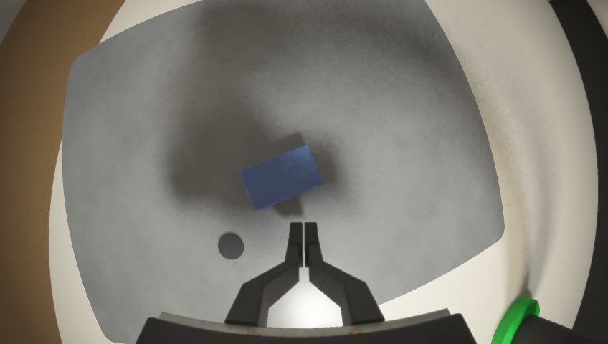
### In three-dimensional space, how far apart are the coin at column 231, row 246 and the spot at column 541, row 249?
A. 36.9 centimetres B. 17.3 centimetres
A. 36.9 centimetres

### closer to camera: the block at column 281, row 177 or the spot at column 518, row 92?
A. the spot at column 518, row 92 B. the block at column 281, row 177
B. the block at column 281, row 177

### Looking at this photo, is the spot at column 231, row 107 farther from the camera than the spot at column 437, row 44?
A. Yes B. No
B. No

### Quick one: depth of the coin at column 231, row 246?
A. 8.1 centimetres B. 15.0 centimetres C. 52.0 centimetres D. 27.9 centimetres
B. 15.0 centimetres

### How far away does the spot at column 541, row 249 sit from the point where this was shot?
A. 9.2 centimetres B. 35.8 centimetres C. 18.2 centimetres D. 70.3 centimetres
C. 18.2 centimetres

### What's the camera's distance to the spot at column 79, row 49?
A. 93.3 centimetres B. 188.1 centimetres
A. 93.3 centimetres

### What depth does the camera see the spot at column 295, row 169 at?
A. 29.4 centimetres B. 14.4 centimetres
B. 14.4 centimetres

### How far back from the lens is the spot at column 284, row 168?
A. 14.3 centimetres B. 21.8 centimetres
A. 14.3 centimetres

